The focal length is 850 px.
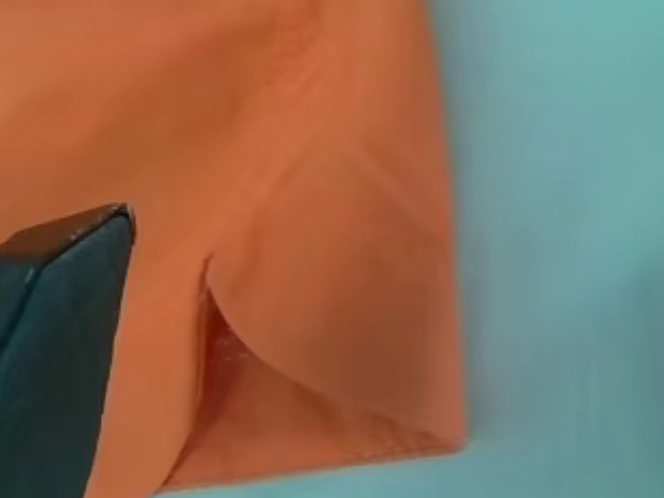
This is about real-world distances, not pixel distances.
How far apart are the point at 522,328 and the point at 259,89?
0.210ft

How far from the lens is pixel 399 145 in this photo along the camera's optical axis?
12.7 cm

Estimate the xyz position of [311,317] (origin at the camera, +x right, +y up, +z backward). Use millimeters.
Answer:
(-3, -10, -126)

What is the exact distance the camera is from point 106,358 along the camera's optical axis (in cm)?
9.8

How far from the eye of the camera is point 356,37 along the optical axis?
0.446ft

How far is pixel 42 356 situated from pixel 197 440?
0.074 metres

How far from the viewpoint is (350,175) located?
0.127 meters

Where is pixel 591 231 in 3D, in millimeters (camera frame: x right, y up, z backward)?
(41, 3, -133)

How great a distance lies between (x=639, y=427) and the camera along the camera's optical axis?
0.125m

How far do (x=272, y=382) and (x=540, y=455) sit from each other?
4.4 cm

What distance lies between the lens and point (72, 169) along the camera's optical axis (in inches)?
6.24

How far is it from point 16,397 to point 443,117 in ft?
0.272

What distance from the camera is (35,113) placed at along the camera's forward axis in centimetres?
15.9

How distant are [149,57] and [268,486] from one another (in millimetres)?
80

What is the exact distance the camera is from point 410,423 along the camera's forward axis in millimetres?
127

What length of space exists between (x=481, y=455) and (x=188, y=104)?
81 millimetres

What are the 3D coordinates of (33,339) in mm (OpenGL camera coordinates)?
(-25, -8, -72)

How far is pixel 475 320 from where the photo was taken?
5.34 inches
